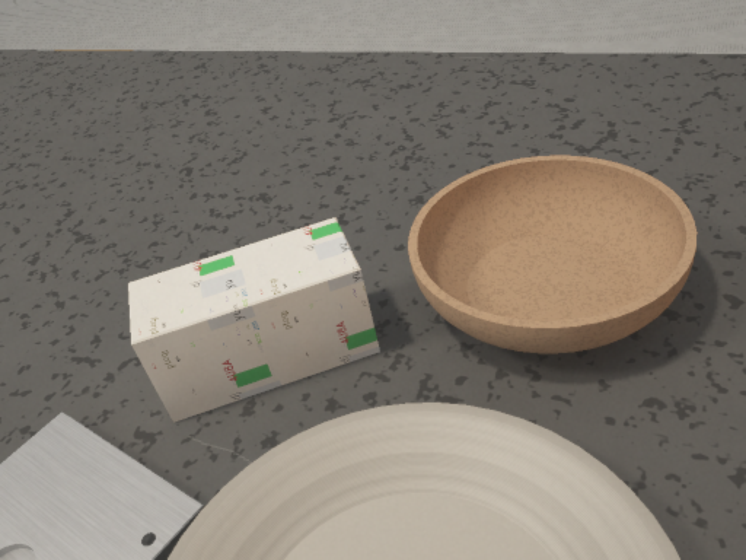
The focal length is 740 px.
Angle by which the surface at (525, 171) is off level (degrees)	84
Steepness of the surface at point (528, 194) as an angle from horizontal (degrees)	59
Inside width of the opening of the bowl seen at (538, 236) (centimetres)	11.7
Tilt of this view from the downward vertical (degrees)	51
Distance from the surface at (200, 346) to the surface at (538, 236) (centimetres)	17.9
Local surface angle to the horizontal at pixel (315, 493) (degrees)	27
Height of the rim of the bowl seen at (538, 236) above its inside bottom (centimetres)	3.2
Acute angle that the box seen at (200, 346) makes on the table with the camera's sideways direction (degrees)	17
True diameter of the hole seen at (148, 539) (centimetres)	0.6
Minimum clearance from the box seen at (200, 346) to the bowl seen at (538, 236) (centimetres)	2.4
